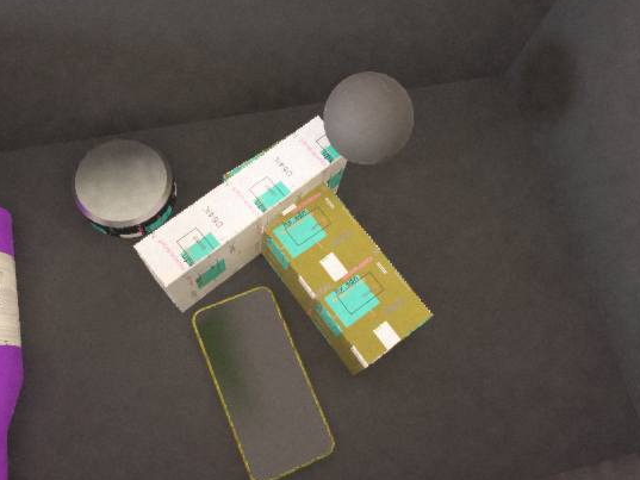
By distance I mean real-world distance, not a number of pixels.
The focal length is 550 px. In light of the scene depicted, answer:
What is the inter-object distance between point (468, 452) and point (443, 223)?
0.204 meters

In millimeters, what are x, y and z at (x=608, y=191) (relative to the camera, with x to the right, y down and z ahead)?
(242, -41, 473)

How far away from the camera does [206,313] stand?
1.527ft

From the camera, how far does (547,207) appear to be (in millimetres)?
545

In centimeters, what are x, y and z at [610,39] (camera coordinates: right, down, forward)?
(22.6, -15.6, 44.1)

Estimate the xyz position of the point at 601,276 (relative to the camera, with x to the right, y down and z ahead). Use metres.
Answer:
(0.251, 0.033, 0.501)

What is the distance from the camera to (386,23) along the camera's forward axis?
466mm

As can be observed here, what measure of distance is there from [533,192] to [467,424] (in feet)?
0.769

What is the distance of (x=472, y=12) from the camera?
481 mm

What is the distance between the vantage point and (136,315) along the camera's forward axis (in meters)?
0.467

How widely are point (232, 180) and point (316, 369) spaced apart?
0.176 metres

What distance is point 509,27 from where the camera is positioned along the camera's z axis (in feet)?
1.690

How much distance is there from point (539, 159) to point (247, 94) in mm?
295

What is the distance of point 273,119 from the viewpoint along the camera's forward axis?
0.544 meters

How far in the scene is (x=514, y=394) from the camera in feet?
1.576

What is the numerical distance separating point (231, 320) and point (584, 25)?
15.04 inches

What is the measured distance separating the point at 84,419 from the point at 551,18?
1.735 feet

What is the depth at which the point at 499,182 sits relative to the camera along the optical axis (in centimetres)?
54.8
